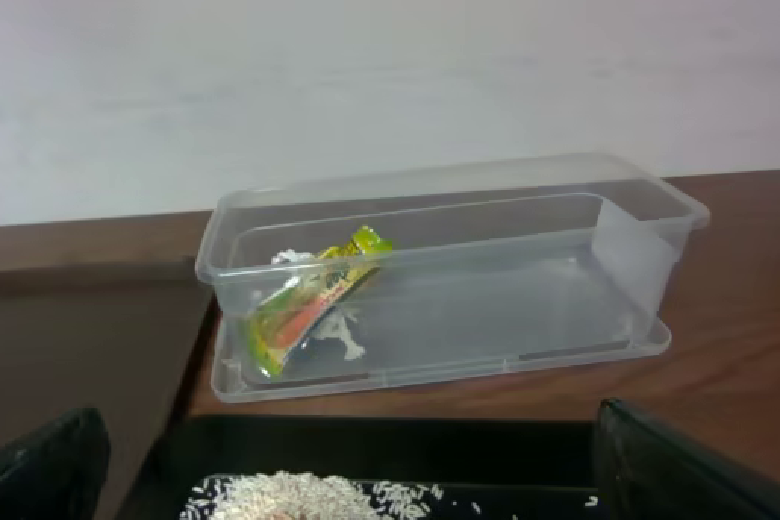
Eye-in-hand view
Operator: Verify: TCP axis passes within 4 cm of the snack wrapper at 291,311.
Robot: no
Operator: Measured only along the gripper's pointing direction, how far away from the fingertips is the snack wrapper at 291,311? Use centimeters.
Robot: 21.9
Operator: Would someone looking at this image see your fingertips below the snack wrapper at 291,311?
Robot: yes
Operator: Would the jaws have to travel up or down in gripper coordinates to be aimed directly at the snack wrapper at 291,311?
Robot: down
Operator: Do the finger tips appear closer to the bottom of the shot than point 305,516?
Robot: no
